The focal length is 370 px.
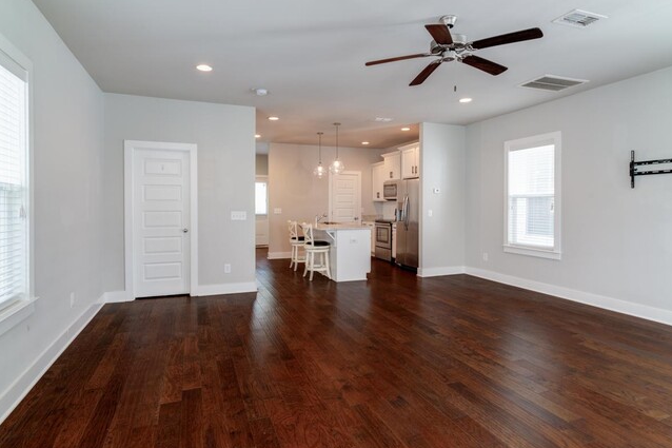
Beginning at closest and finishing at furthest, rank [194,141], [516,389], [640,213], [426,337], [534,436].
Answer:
[534,436]
[516,389]
[426,337]
[640,213]
[194,141]

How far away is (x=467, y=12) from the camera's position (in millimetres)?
2881

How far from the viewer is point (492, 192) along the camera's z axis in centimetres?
649

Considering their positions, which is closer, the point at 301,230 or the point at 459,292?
the point at 459,292

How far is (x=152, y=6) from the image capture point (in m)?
2.83

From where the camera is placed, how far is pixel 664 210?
13.5ft

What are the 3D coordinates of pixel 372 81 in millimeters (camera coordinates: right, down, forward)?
(436, -1702, 4466)

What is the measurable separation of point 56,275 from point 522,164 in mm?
6165

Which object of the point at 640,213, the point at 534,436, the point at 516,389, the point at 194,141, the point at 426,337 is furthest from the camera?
the point at 194,141

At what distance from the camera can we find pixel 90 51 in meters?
3.64

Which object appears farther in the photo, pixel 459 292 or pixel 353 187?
pixel 353 187

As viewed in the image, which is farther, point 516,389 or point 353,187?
point 353,187

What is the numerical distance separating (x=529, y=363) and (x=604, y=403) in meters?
0.64

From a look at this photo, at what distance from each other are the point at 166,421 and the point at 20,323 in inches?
50.9

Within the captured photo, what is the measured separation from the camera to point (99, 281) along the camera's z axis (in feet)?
15.6

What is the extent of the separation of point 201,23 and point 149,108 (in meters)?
2.50

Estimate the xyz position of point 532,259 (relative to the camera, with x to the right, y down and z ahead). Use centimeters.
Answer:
(303, 55, 574)

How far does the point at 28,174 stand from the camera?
2.65 m

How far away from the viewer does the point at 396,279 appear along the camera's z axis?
259 inches

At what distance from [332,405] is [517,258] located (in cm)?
469

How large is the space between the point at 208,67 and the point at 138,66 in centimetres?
75

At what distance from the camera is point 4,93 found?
2.37 meters

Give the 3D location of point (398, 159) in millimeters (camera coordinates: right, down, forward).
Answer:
(1411, -1444, 8383)
